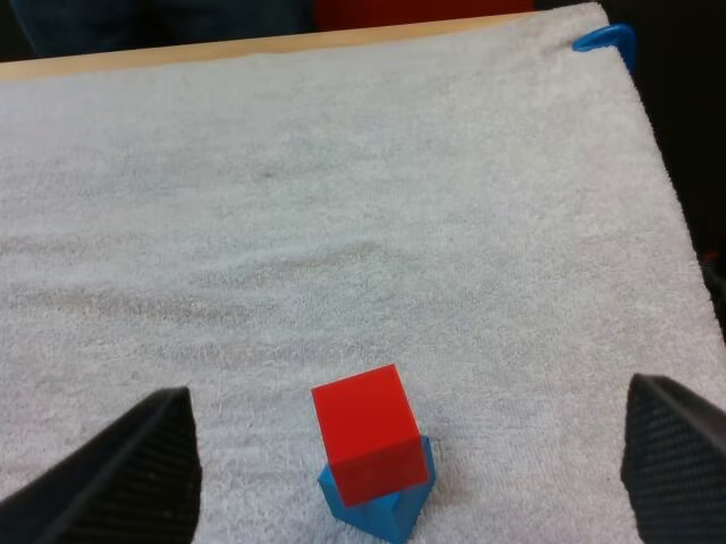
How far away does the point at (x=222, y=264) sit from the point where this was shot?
Maybe 46.8 centimeters.
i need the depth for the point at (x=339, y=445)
Roughly 28.1 centimeters.
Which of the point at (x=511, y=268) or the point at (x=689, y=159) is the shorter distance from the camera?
The point at (x=511, y=268), by the look of it.
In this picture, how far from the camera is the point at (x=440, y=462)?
Somewhere near 34.8 centimeters.
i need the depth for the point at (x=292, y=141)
Roughly 55.5 centimeters.
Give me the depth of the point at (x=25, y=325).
Approximately 45.2 centimeters.
